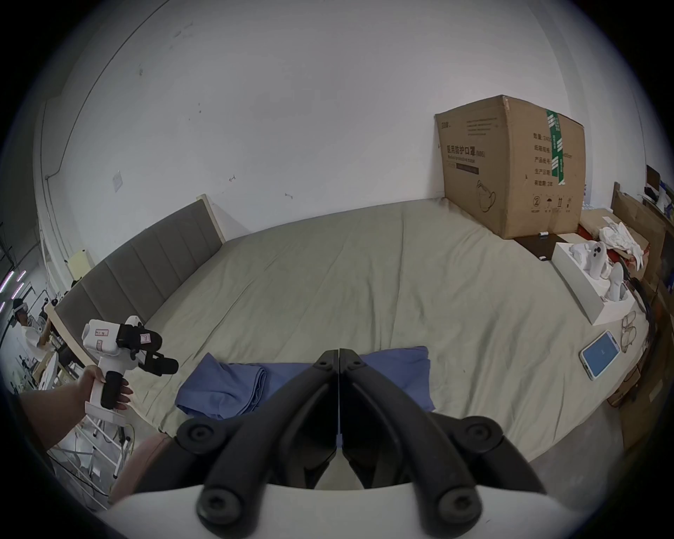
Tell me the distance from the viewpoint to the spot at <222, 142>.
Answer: 36.8in
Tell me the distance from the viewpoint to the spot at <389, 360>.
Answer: 12.1in
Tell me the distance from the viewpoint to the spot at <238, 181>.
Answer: 42.6in
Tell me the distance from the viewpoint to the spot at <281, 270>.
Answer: 26.9in
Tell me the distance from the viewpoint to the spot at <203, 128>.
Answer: 34.3in
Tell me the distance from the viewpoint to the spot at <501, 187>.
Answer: 19.4in
